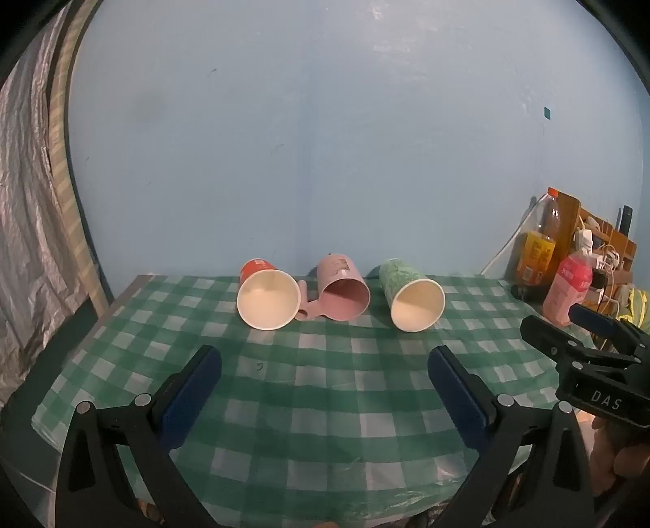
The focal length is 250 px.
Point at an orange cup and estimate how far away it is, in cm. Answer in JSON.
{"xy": [269, 294], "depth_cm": 37.2}
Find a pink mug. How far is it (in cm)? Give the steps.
Location: (344, 294)
Edges: (332, 319), (333, 254)
Size in pixels = √((333 - 332)² + (319 - 254)²) = 65 px
Actual size ≈ 10.6 cm
Depth = focal length · actual size / size in pixels = 250 · 10.6 / 65 = 40.8 cm
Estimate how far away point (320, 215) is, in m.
0.43
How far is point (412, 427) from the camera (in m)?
0.21
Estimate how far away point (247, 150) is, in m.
0.37
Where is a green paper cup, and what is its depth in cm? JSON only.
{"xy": [416, 299], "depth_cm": 38.1}
